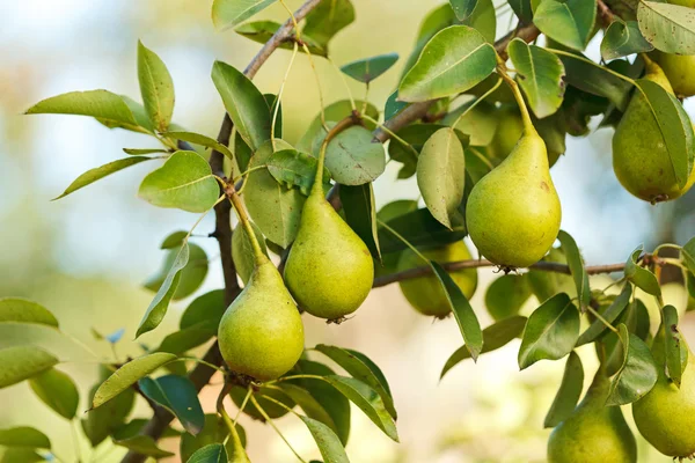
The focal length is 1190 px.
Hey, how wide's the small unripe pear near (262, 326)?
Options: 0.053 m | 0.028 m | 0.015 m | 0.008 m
0.053 m
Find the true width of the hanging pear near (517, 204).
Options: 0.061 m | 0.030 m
0.061 m
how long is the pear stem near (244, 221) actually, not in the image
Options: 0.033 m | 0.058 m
0.058 m
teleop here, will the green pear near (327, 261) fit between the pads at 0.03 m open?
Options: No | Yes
No
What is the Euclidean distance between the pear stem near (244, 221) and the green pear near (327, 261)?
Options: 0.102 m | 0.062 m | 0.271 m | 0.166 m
0.062 m
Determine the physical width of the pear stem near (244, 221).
0.006 m
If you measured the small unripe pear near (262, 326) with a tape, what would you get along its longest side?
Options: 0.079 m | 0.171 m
0.079 m
